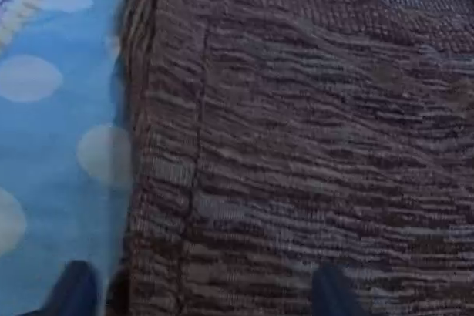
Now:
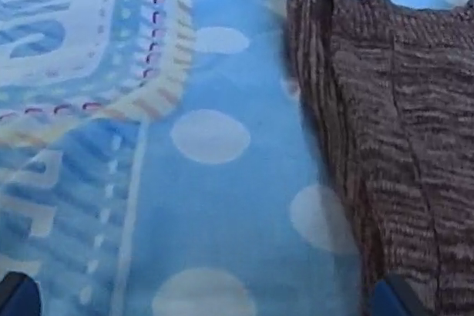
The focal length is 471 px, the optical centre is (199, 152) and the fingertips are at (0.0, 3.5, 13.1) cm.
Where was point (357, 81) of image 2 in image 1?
[173, 15]
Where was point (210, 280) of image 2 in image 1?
out of view
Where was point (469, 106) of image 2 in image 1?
[284, 54]
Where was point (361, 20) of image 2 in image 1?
out of view
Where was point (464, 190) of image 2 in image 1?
[249, 118]
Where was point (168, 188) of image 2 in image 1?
out of view
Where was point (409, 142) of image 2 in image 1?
[204, 70]
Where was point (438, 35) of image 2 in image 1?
[275, 0]
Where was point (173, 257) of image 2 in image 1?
out of view
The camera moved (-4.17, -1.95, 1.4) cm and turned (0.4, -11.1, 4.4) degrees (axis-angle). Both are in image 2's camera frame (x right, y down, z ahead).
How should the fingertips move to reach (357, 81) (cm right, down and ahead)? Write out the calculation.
Same point in image 1: (173, 15)
Lens distortion: too large to triangulate
Estimated depth ≈ 18.3 cm
Right of the camera ≈ 6.5 cm
Down from the camera ≈ -2.9 cm
Offset = (right, down, depth) − fingertips = (6.5, -2.9, 18.3) − (0.0, 3.5, 13.1) = (6.5, -6.4, 5.2) cm
Is that point where the fingertips would close? no
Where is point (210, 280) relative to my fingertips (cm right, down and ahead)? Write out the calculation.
Same point in image 1: out of view, so can't triangulate
Estimated depth ≈ 14.0 cm
Right of the camera = (x − centre x) × depth / focal length = (210 − 199) × 14.0 / 471 = 0.3 cm
Down from the camera = (y − centre y) × depth / focal length = (280 − 152) × 14.0 / 471 = 3.8 cm
Offset = (right, down, depth) − fingertips = (0.3, 3.8, 14.0) − (0.0, 3.5, 13.1) = (0.3, 0.3, 0.9) cm
Is that point where the fingertips would close? maybe
